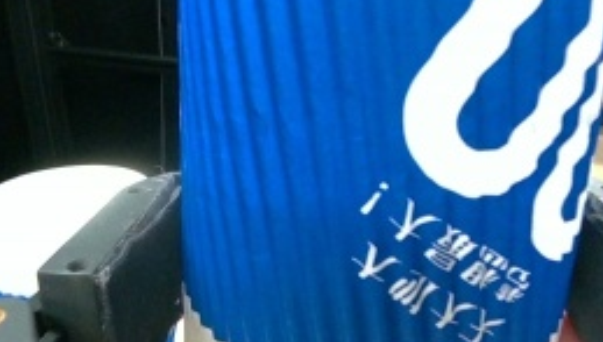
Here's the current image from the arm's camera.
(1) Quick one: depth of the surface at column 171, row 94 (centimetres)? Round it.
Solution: Depth: 130 centimetres.
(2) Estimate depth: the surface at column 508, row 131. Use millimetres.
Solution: The surface at column 508, row 131 sits about 54 millimetres away.
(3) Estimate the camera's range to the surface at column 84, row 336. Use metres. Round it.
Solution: The surface at column 84, row 336 sits about 0.07 metres away.
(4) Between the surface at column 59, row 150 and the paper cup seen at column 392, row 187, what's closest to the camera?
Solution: The paper cup seen at column 392, row 187, by the look of it.
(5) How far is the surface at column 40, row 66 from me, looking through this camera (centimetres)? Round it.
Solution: 128 centimetres from the camera.
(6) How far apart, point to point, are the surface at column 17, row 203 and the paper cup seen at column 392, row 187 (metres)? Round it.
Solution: It comes to 0.15 metres.
